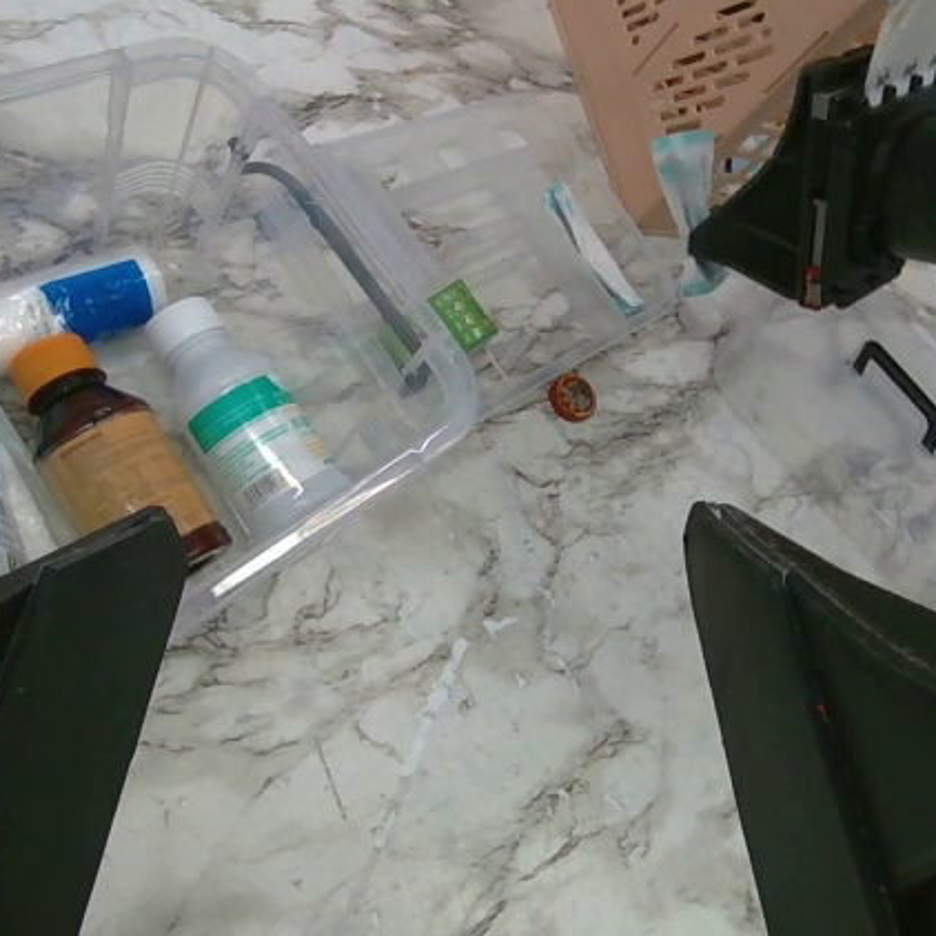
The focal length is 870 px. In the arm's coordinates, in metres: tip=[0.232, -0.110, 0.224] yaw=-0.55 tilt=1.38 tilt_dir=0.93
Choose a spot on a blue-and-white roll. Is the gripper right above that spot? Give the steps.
Blue-and-white roll: pixel (45, 307)
Going straight down, the gripper lands at: (191, 708)
Offset right in the image ≈ -0.079 m
Offset up in the image ≈ 0.131 m
Image right, in the arm's axes = (cos(yaw), sin(yaw)) = (cos(-0.55), sin(-0.55)) = (0.853, -0.523)
Image up, in the arm's axes = (-sin(yaw), cos(yaw)) = (0.523, 0.853)
Move = offset right · image right + offset up · image up = -0.079 · (0.853, -0.523) + 0.131 · (0.523, 0.853) = (0.001, 0.153) m
New position = tip + move = (0.232, -0.110) + (0.001, 0.153) = (0.233, 0.043) m
Length of the move = √(0.001² + 0.153²) = 0.153 m
Lined up (within 0.02 m)? 0.153 ≥ 0.02, so no
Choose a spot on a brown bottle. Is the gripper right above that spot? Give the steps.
Brown bottle: pixel (107, 453)
Going straight down, the gripper lands at: (191, 708)
Offset right in the image ≈ -0.048 m
Offset up in the image ≈ 0.074 m
Image right, in the arm's axes = (cos(yaw), sin(yaw)) = (cos(-0.55), sin(-0.55)) = (0.853, -0.523)
Image up, in the arm's axes = (-sin(yaw), cos(yaw)) = (0.523, 0.853)
Move = offset right · image right + offset up · image up = -0.048 · (0.853, -0.523) + 0.074 · (0.523, 0.853) = (-0.002, 0.088) m
New position = tip + move = (0.232, -0.110) + (-0.002, 0.088) = (0.230, -0.022) m
Length of the move = √((-0.002)² + 0.088²) = 0.088 m
Lined up (within 0.02 m)? 0.088 ≥ 0.02, so no
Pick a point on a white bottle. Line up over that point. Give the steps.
White bottle: pixel (253, 426)
Going straight down, the gripper lands at: (191, 708)
Offset right in the image ≈ 0.001 m
Offset up in the image ≈ 0.094 m
Image right, in the arm's axes = (cos(yaw), sin(yaw)) = (cos(-0.55), sin(-0.55)) = (0.853, -0.523)
Image up, in the arm's axes = (-sin(yaw), cos(yaw)) = (0.523, 0.853)
Move = offset right · image right + offset up · image up = 0.001 · (0.853, -0.523) + 0.094 · (0.523, 0.853) = (0.050, 0.080) m
New position = tip + move = (0.232, -0.110) + (0.050, 0.080) = (0.282, -0.030) m
Length of the move = √(0.050² + 0.080²) = 0.094 m
Lined up before the move (within 0.02 m)? 0.094 ≥ 0.02, so no
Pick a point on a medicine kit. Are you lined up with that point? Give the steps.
Medicine kit: pixel (338, 245)
Going straight down, the gripper lands at: (191, 708)
Offset right in the image ≈ 0.019 m
Offset up in the image ≈ 0.169 m
Image right, in the arm's axes = (cos(yaw), sin(yaw)) = (cos(-0.55), sin(-0.55)) = (0.853, -0.523)
Image up, in the arm's axes = (-sin(yaw), cos(yaw)) = (0.523, 0.853)
Move = offset right · image right + offset up · image up = 0.019 · (0.853, -0.523) + 0.169 · (0.523, 0.853) = (0.105, 0.134) m
New position = tip + move = (0.232, -0.110) + (0.105, 0.134) = (0.337, 0.024) m
Length of the move = √(0.105² + 0.134²) = 0.170 m
Lined up (within 0.02 m)? 0.170 ≥ 0.02, so no
